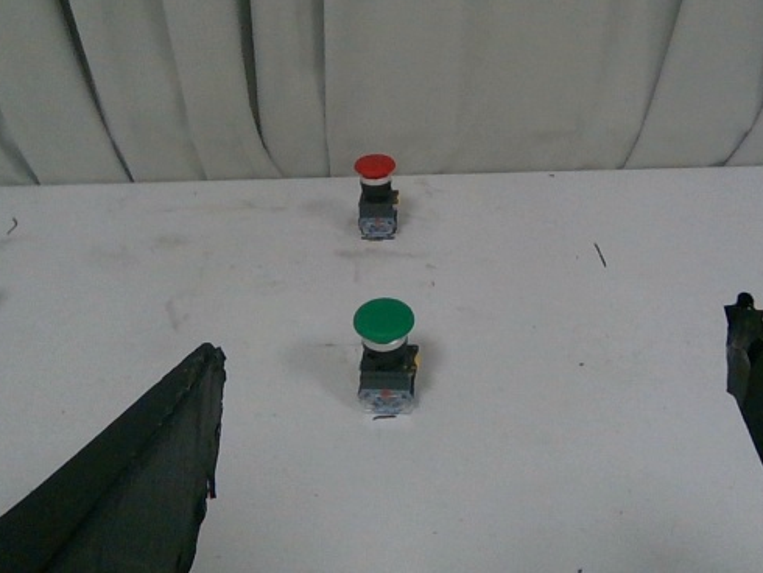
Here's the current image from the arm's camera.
| fingertips to the green button located at (386, 355) along approach axis | 21.5 cm |
| pre-approach TCP alignment for the green button located at (386, 355) | 1.7 cm to the left, then 20.7 cm down |
